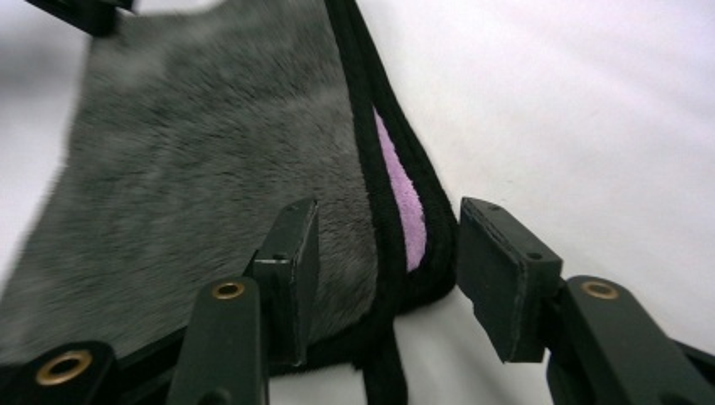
**Question:** Find the depth of the point at (x=461, y=117). Roughly is fine. Don't use digits.
**Answer:** sixteen centimetres

**Question:** Which has the lower depth value, the point at (x=343, y=284) or the point at (x=397, y=145)?
**Answer:** the point at (x=343, y=284)

**Question:** How far back from the lens is the point at (x=660, y=73)? Roughly is fine. Don't use digits.
**Answer:** sixteen centimetres

**Question:** The point at (x=528, y=157) further away than the point at (x=523, y=334)? Write 1 for yes and 0 for no.
**Answer:** 1

**Question:** From where this photo was taken, how far away is the point at (x=58, y=211)? Roughly is fine. Don't use digits.
**Answer:** seventeen centimetres

**Question:** How far is the point at (x=461, y=117) located from the point at (x=523, y=334)? Roughly is fine. Don't use digits.
**Answer:** eleven centimetres

